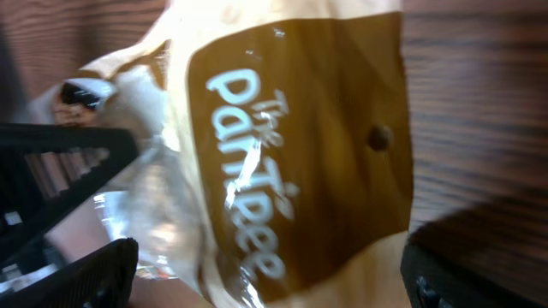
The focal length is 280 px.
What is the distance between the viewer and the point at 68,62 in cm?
22.5

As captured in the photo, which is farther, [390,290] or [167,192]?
[167,192]

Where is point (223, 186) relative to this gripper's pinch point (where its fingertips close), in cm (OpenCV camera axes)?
(-1.8, -2.2, 1.1)

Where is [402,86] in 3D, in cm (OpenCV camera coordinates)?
(3.8, -1.9, 8.1)

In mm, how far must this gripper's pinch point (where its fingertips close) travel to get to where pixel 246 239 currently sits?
14

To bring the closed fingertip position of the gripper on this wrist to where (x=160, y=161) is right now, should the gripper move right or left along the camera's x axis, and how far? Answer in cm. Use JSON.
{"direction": "left", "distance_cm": 5.3}

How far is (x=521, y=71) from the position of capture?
0.064 m

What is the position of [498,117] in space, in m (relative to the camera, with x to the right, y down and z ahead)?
(0.057, -0.009, 0.069)

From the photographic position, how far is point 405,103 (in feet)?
0.268

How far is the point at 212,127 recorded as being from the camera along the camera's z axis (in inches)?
4.08

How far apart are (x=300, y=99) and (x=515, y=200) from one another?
2.54 inches

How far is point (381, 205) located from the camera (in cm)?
9.2

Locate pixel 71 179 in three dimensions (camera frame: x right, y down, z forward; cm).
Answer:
(-9.0, 1.2, 12.4)

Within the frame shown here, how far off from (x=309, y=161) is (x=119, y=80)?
0.105 metres

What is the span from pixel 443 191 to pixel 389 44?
1.83 inches

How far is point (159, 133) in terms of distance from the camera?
0.427ft

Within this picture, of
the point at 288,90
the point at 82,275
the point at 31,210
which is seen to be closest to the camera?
the point at 82,275

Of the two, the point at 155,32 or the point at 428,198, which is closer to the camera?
the point at 428,198

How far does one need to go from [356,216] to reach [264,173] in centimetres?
3.5

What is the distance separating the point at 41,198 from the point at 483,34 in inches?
6.40

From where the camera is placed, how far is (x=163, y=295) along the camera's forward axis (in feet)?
0.844

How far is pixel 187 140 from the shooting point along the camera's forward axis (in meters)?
0.111

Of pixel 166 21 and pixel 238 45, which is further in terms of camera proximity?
pixel 166 21

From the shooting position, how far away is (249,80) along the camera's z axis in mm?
96

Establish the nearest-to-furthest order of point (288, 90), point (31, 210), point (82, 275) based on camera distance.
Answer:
point (82, 275) → point (288, 90) → point (31, 210)

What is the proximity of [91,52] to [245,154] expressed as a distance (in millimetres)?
169

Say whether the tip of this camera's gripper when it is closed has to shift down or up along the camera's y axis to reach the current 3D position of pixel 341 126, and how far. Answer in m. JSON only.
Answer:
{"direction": "up", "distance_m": 0.043}
